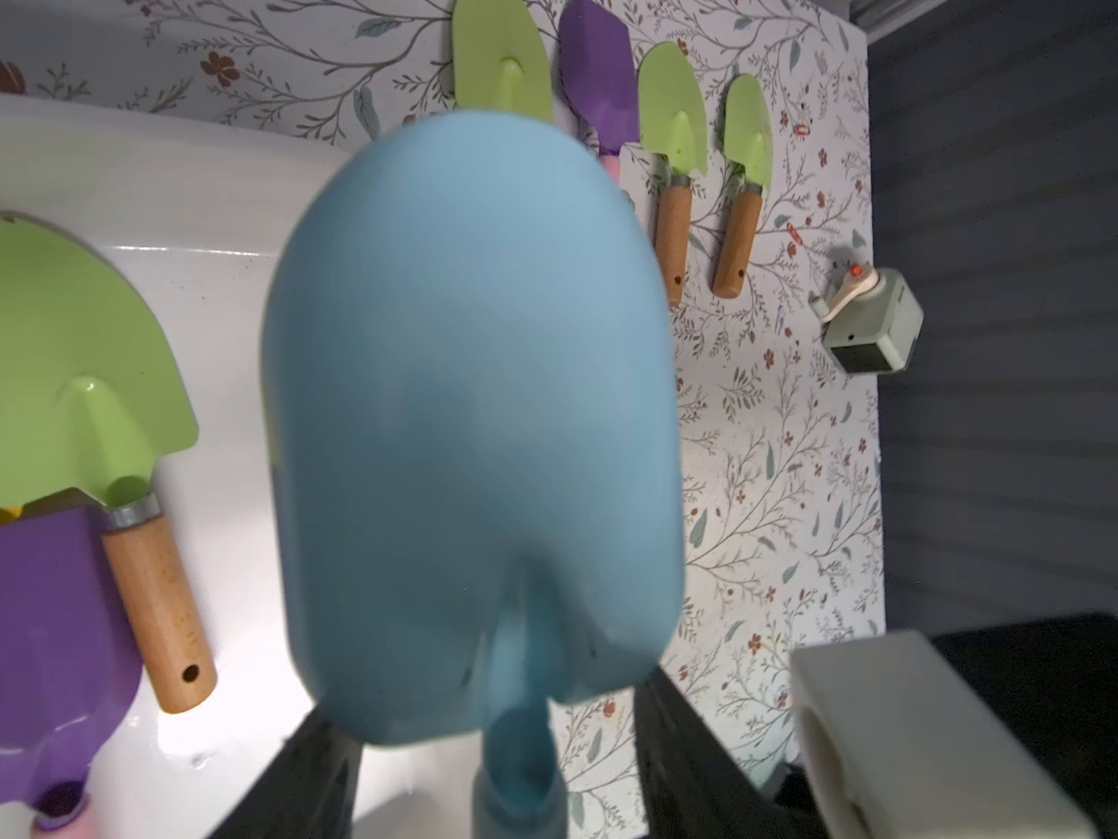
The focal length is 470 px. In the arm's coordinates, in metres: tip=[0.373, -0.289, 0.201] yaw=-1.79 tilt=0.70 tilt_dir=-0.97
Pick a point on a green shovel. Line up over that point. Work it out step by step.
Green shovel: at (45, 365)
Going straight down, the gripper lands at: (497, 685)
Gap right in the picture: about -0.106 m
Gap up in the picture: about 0.071 m
Picture right, in the arm's axes = (cos(yaw), sin(yaw)) = (cos(-1.79), sin(-1.79)) = (-0.217, -0.976)
Picture up, in the arm's axes = (-sin(yaw), cos(yaw)) = (0.976, -0.217)
Move = gap right * picture right + gap up * picture up = -0.106 * (-0.217, -0.976) + 0.071 * (0.976, -0.217) = (0.092, 0.088) m
Target = tip + move = (0.373, -0.289) + (0.092, 0.088) = (0.465, -0.201) m
Length of the move = sqrt(0.092^2 + 0.088^2) = 0.127 m
Already lined up (within 0.02 m)? 0.127 >= 0.02, so no
